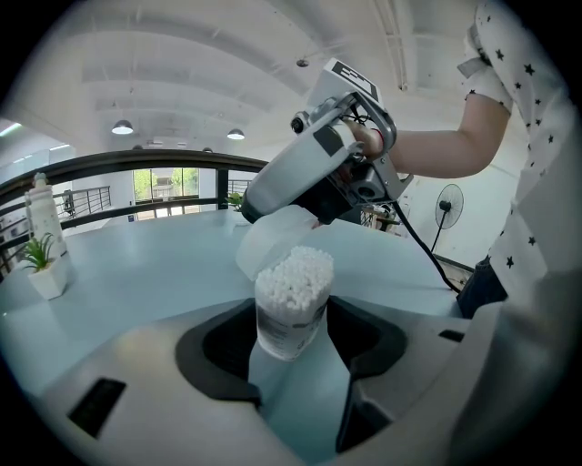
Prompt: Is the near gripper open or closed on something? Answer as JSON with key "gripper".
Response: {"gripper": "closed"}

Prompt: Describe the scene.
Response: A gripper in the foreground holds a clear container packed with white cotton swabs over a pale blue table. A person in a white top with dark stars holds another gripper device beside it, near a translucent white piece. Small potted plants sit on the table, and the large white room behind has hanging lamps and a dark railing.

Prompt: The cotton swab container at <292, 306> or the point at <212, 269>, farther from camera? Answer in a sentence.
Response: From the camera's viewpoint, the farther of the cotton swab container at <292, 306> and the point at <212, 269> is the point at <212, 269>.

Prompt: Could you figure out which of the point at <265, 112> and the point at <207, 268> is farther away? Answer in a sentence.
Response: Between the point at <207, 268> and the point at <265, 112>, the one that lies farther from the camera is the point at <265, 112>.

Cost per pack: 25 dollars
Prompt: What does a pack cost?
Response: A pack costs 25 dollars.

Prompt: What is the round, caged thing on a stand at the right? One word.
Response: Fan

